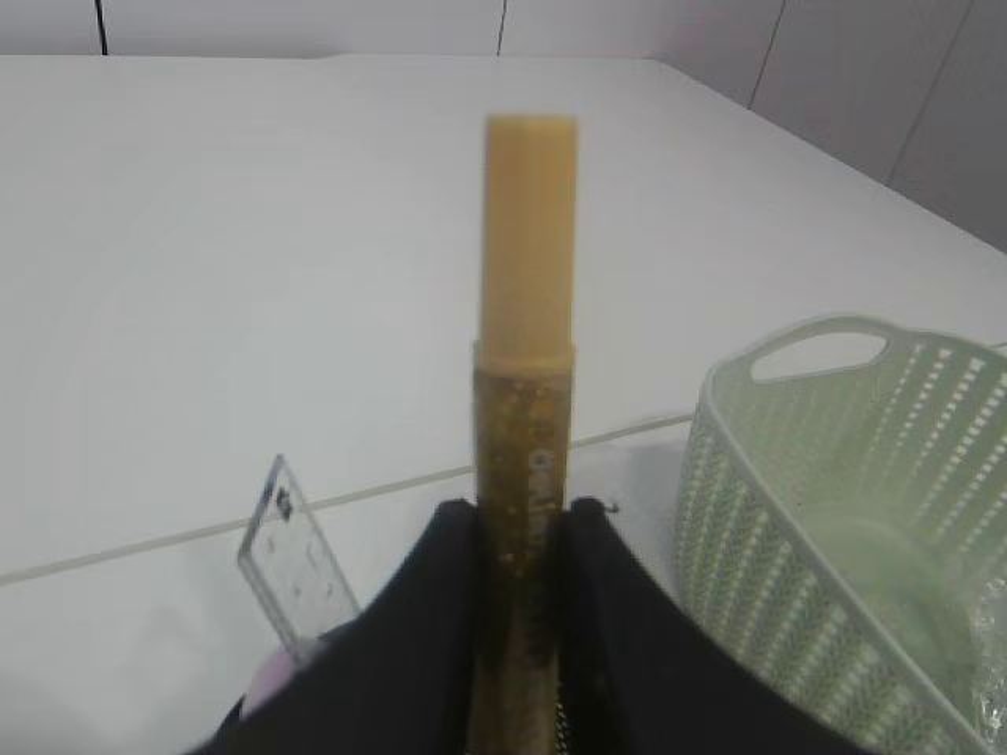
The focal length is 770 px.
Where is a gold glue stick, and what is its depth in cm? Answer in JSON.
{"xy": [526, 346], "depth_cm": 10.0}
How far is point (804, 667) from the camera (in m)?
0.21
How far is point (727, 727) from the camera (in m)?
0.06
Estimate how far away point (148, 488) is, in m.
0.31
